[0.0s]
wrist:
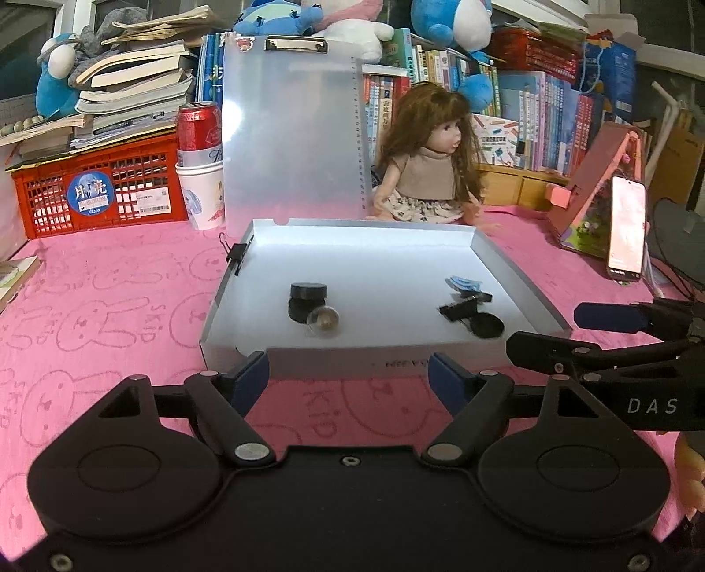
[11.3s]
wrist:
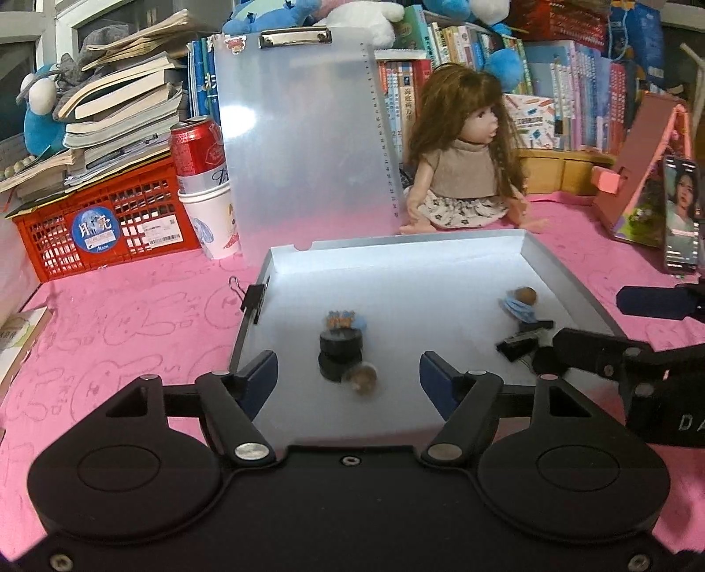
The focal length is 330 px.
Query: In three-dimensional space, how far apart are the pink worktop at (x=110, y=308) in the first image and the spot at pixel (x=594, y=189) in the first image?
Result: I'd say 690 millimetres.
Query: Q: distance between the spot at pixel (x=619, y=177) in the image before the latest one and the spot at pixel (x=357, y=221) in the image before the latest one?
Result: 441 millimetres or so.
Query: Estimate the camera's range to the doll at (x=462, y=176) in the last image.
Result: 420 millimetres.
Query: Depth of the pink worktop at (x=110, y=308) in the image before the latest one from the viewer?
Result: Around 274 millimetres.
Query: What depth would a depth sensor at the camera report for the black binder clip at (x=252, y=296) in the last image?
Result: The black binder clip at (x=252, y=296) in the last image sits about 278 millimetres away.
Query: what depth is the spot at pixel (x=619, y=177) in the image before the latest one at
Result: It's 384 millimetres away.
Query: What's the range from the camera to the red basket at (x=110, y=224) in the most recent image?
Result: Estimated at 410 millimetres.
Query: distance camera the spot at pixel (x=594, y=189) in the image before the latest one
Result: Estimated at 419 millimetres.
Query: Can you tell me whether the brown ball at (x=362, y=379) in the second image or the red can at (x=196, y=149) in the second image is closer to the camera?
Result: The closer one is the brown ball.
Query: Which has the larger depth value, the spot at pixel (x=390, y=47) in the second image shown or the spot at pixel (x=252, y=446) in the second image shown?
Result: The spot at pixel (x=390, y=47) in the second image shown is further.
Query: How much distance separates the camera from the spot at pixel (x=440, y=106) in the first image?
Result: 417 millimetres, roughly.
